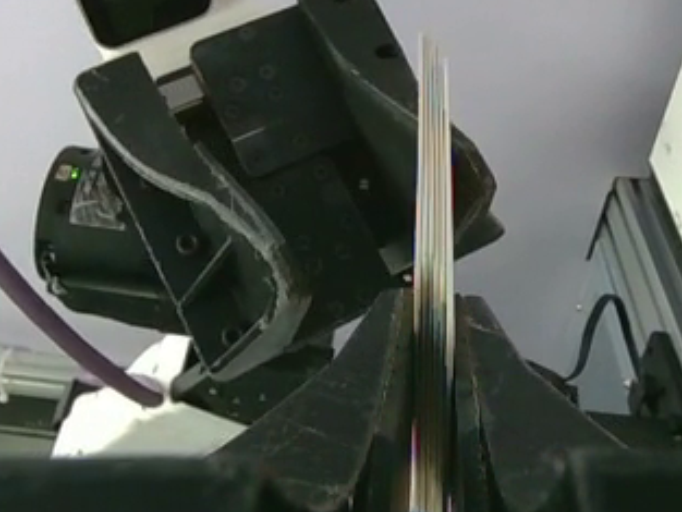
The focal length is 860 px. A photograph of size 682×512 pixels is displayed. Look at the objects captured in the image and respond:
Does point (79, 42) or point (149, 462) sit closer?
point (149, 462)

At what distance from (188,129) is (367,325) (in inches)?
6.34

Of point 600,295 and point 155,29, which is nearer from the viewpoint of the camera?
point 155,29

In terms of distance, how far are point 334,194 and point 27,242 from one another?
2.022ft

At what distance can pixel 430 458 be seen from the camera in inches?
4.35

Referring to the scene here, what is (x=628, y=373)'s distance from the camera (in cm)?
63.0

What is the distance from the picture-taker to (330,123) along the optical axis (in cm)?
26.1

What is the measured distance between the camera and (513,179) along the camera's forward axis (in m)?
0.749

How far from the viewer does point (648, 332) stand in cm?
60.4

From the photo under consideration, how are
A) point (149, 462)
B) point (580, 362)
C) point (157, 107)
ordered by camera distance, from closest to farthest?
point (149, 462) → point (157, 107) → point (580, 362)

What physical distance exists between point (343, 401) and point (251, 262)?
13.9 cm

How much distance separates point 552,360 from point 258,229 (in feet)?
2.335

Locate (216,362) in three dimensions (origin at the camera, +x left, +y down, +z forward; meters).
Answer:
(0.033, 0.028, 0.239)

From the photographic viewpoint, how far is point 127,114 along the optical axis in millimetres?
248

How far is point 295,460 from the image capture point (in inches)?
3.03

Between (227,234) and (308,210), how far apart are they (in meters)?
0.028

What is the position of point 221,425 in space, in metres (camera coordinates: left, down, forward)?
(0.056, 0.081, 0.429)

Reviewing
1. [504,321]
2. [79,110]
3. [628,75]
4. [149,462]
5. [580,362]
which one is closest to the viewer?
[149,462]

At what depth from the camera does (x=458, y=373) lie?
0.337 feet

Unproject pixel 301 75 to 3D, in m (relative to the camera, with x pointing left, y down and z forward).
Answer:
(0.012, -0.056, 0.266)

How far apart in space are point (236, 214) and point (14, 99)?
57.7 cm

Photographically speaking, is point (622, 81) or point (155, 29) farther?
point (622, 81)

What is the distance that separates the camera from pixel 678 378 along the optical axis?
0.527m
